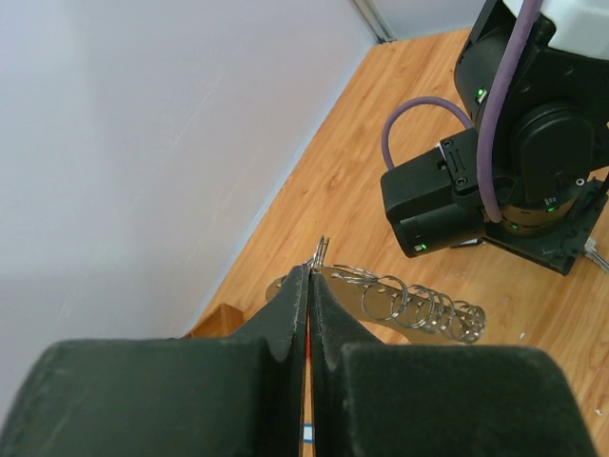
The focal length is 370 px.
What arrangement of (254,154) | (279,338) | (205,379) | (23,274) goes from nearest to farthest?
(205,379)
(279,338)
(23,274)
(254,154)

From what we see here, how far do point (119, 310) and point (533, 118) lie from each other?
2.451ft

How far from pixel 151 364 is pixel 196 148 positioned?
0.743m

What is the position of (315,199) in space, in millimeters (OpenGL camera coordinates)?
(10, 63, -729)

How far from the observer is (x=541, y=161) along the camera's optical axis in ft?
0.618

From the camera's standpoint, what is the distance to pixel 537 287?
39.5cm

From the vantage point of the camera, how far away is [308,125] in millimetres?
852

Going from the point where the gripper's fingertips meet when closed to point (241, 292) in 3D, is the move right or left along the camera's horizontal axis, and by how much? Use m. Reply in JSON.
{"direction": "left", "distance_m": 0.137}

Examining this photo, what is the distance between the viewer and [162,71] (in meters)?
0.658

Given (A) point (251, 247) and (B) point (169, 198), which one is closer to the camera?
(B) point (169, 198)

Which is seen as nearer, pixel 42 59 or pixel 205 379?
pixel 205 379

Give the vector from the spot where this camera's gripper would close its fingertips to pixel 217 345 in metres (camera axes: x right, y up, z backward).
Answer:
(-0.008, 0.008, 0.115)

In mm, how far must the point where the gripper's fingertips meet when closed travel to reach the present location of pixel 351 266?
441

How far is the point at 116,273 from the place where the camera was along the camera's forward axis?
2.280ft

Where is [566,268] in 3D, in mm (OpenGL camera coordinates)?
(220, -32, -316)

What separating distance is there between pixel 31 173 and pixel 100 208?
0.111 meters

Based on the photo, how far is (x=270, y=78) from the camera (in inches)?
30.49

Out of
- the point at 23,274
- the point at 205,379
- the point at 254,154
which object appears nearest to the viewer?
the point at 205,379

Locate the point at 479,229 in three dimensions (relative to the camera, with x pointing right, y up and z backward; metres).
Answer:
(0.116, 0.001, -0.254)

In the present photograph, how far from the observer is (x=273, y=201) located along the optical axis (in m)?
0.828

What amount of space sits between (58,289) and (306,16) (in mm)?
724

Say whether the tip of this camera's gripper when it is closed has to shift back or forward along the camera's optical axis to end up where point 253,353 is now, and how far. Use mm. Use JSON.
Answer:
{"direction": "back", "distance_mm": 111}

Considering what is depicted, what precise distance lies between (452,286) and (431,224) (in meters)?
0.234

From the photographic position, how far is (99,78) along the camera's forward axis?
0.607 m

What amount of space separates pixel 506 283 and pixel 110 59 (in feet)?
2.228

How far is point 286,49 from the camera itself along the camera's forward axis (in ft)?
2.554

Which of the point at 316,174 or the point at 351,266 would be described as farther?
the point at 316,174
